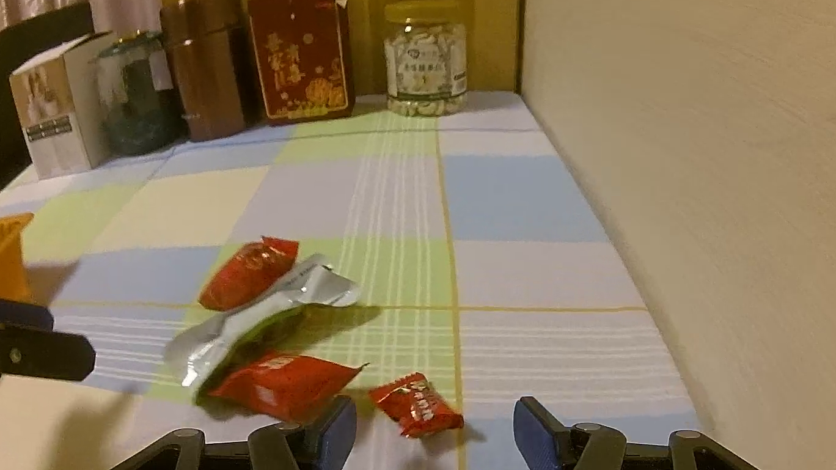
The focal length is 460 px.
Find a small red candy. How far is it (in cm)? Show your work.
Pixel: (409, 398)
Edge pixels: (399, 423), (436, 391)
Apparent size = sqrt((436 - 399)^2 + (423 - 391)^2) = 49 px
True size: about 2.2 cm
Distance from the camera = focal length * true size / apparent size = 460 * 2.2 / 49 = 20.7 cm
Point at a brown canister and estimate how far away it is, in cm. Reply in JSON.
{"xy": [206, 29], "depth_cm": 44.1}
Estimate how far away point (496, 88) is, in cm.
60.7
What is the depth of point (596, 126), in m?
0.346
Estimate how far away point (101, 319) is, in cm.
27.0
